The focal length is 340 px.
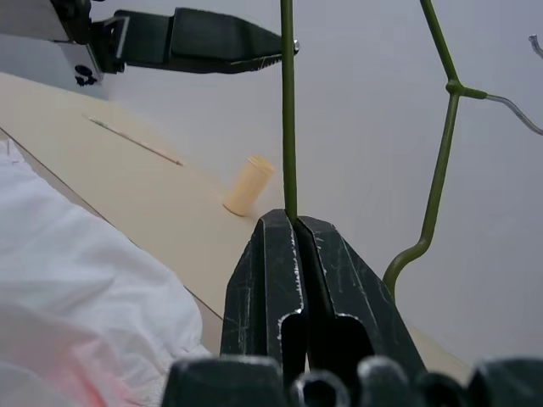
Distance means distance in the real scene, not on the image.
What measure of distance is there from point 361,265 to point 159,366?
0.212 meters

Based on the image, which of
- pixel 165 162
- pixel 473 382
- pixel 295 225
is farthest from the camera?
pixel 165 162

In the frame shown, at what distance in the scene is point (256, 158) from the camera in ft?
2.075

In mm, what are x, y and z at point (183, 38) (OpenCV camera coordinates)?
(-36, -69, 141)

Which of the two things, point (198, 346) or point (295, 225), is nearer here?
point (295, 225)

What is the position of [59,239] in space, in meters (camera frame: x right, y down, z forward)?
(-0.169, 0.030, 0.270)

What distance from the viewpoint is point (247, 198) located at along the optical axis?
0.628m

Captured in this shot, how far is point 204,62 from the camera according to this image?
14.3 cm

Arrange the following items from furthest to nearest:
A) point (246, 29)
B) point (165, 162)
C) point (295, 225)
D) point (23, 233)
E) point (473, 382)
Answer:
point (165, 162) → point (23, 233) → point (246, 29) → point (295, 225) → point (473, 382)

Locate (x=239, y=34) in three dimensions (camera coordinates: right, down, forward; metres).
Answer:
(-0.012, -0.071, 0.140)

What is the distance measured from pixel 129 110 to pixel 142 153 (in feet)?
0.677

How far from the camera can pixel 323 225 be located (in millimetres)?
79

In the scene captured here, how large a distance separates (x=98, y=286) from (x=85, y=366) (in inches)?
2.46

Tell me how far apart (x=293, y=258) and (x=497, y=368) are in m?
0.037

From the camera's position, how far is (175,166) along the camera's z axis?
711 millimetres

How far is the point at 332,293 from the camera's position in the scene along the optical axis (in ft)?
0.200

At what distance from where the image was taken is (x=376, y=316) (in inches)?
2.33

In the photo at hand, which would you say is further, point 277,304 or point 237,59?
point 237,59

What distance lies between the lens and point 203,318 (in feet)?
1.107

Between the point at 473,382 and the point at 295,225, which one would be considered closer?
the point at 473,382

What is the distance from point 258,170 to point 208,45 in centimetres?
47.5

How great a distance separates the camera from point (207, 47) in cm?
14.1

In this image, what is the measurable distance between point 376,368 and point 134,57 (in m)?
0.147
